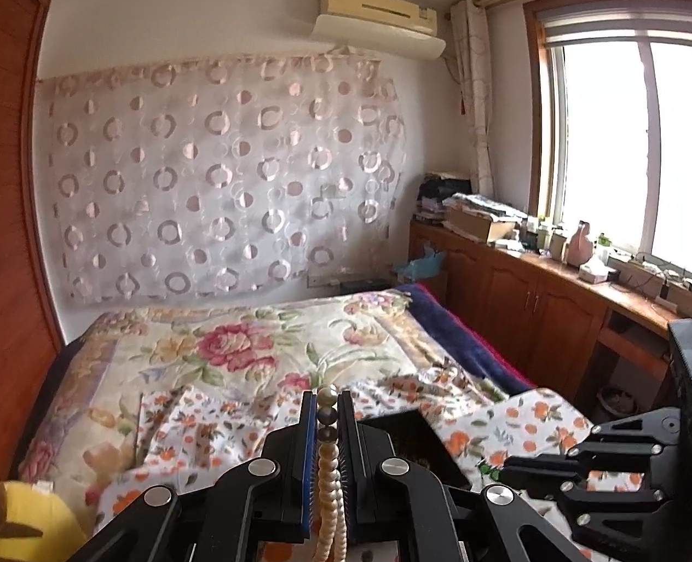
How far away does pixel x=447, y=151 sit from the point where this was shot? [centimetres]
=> 229.4
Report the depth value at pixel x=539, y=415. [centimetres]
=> 42.7
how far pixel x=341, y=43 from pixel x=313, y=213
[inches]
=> 47.1
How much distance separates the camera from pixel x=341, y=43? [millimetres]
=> 1814
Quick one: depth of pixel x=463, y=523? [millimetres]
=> 60
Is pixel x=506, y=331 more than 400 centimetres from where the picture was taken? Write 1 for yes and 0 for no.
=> 0
